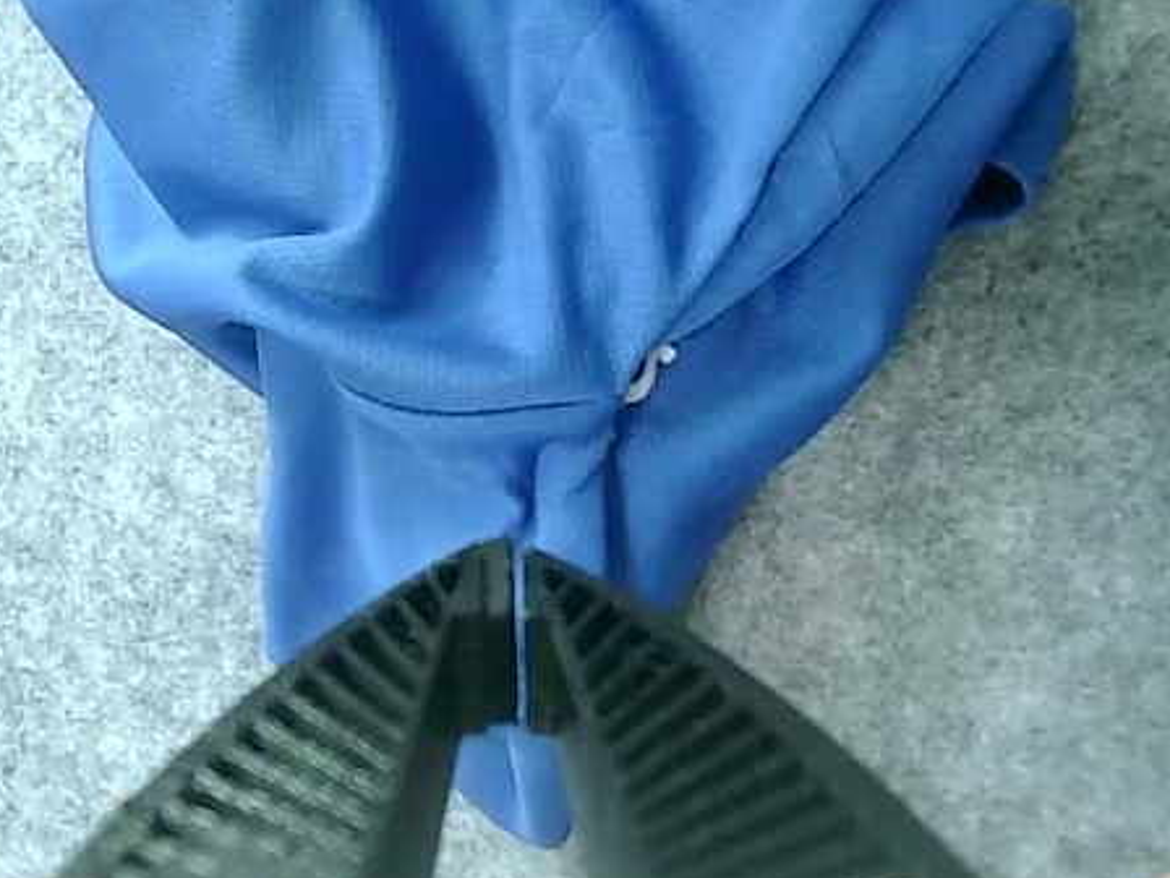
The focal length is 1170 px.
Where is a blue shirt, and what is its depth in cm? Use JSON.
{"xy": [539, 84], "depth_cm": 18.7}
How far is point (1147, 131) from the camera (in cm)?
19.0
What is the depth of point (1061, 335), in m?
0.197
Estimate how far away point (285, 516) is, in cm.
23.1
